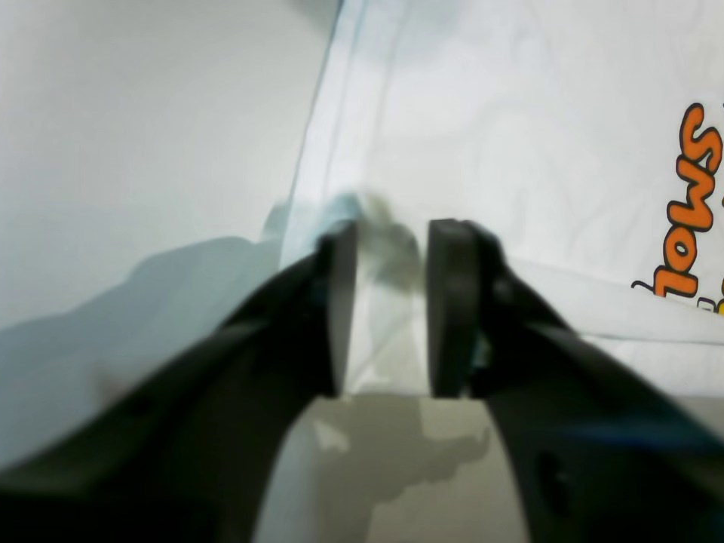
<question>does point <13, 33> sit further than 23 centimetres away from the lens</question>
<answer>no</answer>
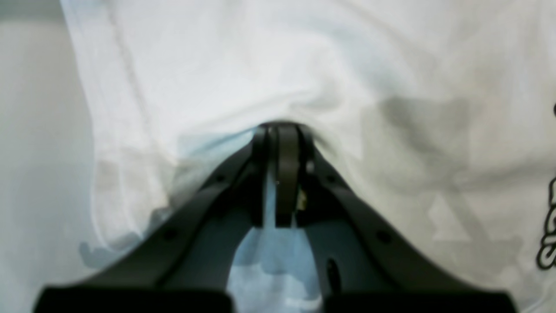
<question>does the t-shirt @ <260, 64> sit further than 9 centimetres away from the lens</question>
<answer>yes</answer>
